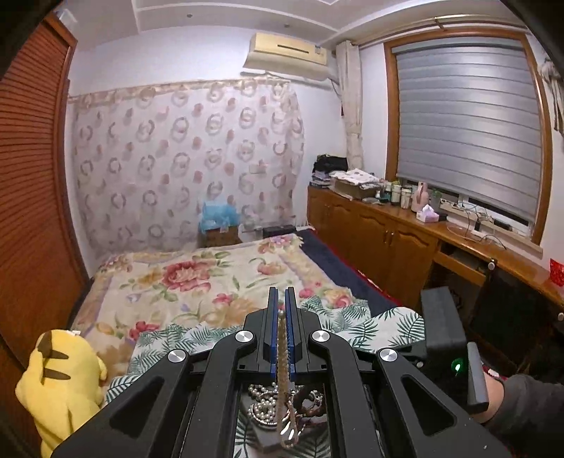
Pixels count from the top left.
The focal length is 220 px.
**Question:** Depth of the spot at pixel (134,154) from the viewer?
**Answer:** 145.8 cm.

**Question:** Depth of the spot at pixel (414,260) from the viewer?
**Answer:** 125.0 cm.

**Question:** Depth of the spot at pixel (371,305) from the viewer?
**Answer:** 88.3 cm.

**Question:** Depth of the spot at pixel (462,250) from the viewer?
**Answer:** 104.0 cm.

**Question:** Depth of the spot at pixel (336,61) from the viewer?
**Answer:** 174.5 cm.

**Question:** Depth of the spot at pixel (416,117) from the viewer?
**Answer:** 140.7 cm.

